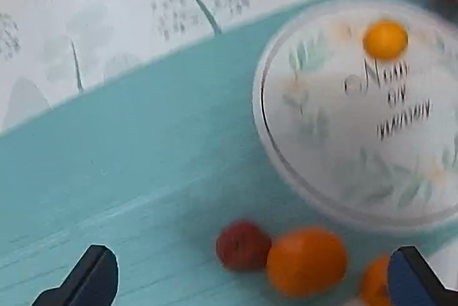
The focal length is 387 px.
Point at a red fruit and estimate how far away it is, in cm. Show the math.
Pixel: (242, 245)
Edge pixels: (234, 272), (250, 222)
Size in pixels = √((250 − 234)² + (272 − 222)²) = 52 px
True size ≈ 3.1 cm
Distance = focal length × true size ÷ size in pixels = 387 × 3.1 ÷ 52 = 23.1 cm
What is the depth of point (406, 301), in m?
0.097
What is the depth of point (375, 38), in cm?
27.1
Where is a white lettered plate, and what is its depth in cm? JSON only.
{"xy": [375, 175], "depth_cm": 25.1}
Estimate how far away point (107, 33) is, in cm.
33.3
